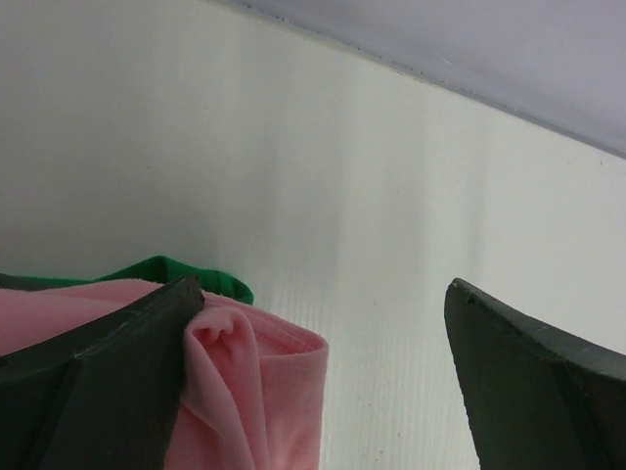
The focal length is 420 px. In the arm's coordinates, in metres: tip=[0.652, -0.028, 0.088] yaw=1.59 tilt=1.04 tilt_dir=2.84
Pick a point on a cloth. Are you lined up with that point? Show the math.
Cloth: at (159, 269)
Going straight down, the gripper lands at: (260, 284)
Error right in the image ≈ -0.046 m
Error up in the image ≈ 0.007 m
Image right, in the arm's axes = (cos(yaw), sin(yaw)) = (cos(1.59), sin(1.59)) = (-0.019, 1.000)
Image up, in the arm's axes = (-sin(yaw), cos(yaw)) = (-1.000, -0.019)
Move = error right × image right + error up × image up = -0.046 × (-0.019, 1.000) + 0.007 × (-1.000, -0.019) = (-0.006, -0.046) m
Target = tip + move = (0.652, -0.028) + (-0.006, -0.046) = (0.646, -0.074) m
Length of the move = √((-0.006)² + (-0.046)²) = 0.046 m
Lined up (within 0.02 m)? 0.046 ≥ 0.02, so no
